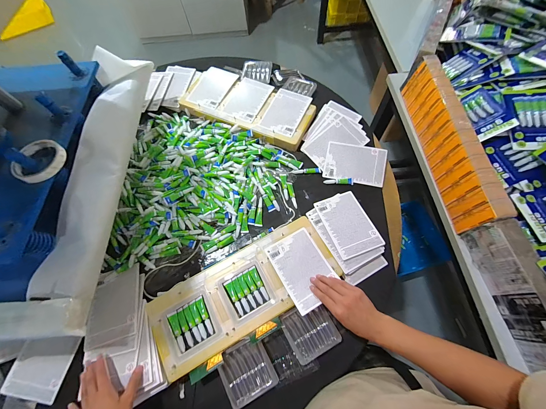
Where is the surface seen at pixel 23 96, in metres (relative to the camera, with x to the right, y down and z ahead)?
(-0.563, -0.244, 0.528)

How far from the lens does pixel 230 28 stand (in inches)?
85.25

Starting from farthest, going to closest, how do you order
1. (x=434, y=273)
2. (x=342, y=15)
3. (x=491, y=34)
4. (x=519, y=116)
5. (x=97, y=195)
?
(x=342, y=15), (x=434, y=273), (x=491, y=34), (x=519, y=116), (x=97, y=195)

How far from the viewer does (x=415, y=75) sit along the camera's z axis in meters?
0.730

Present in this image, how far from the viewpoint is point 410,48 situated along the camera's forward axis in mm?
924

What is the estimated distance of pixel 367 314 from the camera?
44.2 cm

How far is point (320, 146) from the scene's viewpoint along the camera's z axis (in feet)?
2.322

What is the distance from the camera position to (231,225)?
62.5 centimetres

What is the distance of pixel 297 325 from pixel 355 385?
0.152m

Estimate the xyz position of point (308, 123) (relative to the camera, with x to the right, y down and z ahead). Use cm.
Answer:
(10.9, -25.3, 72.8)

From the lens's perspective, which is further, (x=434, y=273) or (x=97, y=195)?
(x=434, y=273)

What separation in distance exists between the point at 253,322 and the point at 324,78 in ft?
6.886

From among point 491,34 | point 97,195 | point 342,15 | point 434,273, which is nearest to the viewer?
point 97,195

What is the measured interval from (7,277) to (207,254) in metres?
0.358

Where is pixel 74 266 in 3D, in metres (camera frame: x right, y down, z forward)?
(-0.368, 0.115, 0.434)

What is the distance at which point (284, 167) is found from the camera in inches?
27.40

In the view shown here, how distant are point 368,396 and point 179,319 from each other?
15.19 inches

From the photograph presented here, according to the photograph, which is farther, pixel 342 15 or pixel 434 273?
pixel 342 15

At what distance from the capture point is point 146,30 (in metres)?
2.176

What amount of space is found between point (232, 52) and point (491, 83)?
6.852 ft

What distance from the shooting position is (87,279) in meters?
0.450

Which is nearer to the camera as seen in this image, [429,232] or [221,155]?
[221,155]

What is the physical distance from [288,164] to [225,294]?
0.392m
